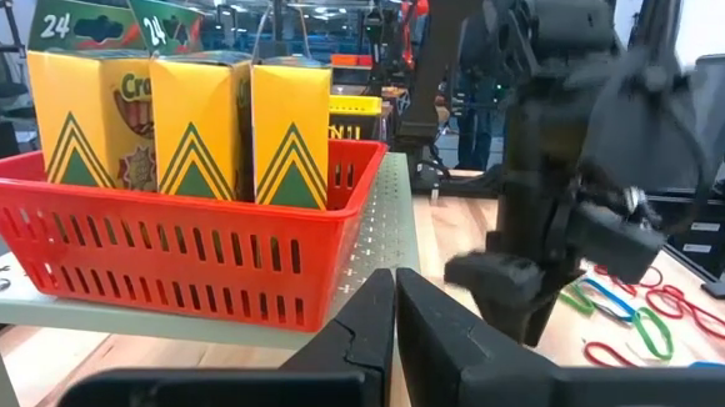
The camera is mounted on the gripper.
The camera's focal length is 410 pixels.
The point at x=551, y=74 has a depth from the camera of 0.272m.
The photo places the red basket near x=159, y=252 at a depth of 0.150m.
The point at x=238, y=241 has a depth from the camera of 0.143m.
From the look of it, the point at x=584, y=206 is 0.268m from the camera.
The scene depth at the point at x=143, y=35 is 0.137m.
